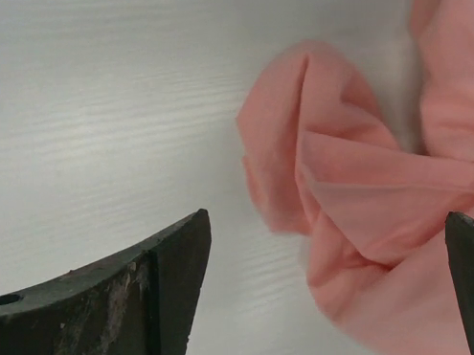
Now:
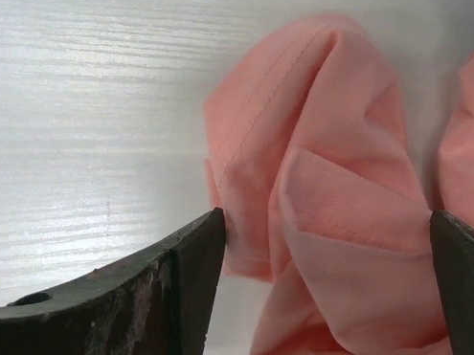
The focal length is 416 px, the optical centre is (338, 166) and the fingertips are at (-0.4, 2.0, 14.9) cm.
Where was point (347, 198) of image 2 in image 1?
[347, 157]
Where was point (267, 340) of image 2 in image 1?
[316, 269]
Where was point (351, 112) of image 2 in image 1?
[332, 101]
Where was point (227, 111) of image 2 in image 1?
[252, 121]
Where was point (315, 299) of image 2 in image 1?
[341, 229]
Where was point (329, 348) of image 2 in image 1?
[361, 264]
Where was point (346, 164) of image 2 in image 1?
[339, 135]
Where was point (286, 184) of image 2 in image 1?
[302, 157]
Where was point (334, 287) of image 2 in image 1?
[354, 218]
